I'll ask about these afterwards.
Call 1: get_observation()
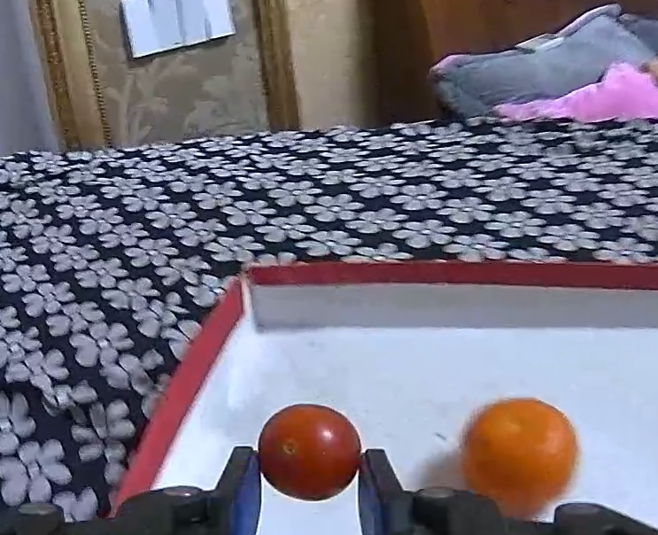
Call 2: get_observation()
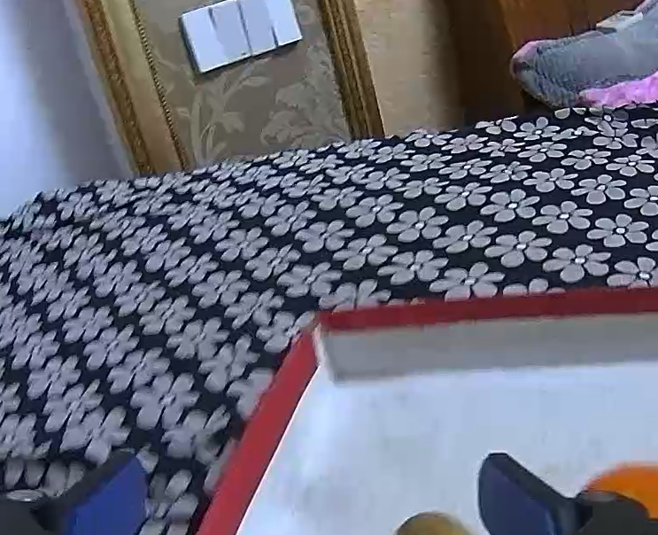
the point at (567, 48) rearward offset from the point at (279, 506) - 81.0 cm
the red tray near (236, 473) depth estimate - 21.9 cm
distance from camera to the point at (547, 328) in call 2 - 25.9 cm
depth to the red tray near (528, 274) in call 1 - 30.5 cm
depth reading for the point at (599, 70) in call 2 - 101.5 cm
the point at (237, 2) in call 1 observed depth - 98.7 cm
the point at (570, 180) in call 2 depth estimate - 42.7 cm
